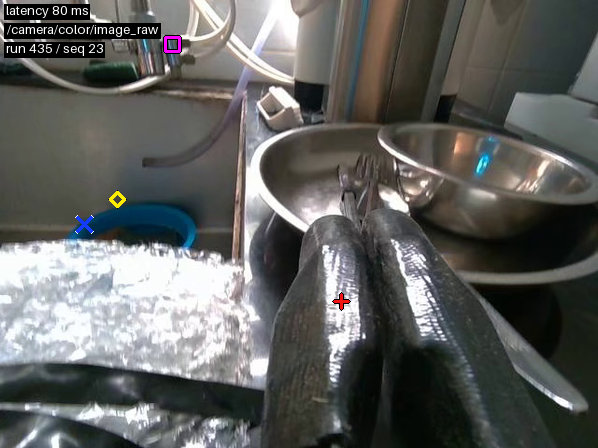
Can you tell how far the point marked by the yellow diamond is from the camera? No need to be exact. 22 in
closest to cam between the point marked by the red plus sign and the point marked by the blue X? the point marked by the red plus sign
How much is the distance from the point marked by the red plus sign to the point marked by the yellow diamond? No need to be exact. 22 in
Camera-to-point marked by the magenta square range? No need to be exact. 13 in
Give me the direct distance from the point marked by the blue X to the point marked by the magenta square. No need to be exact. 12 in
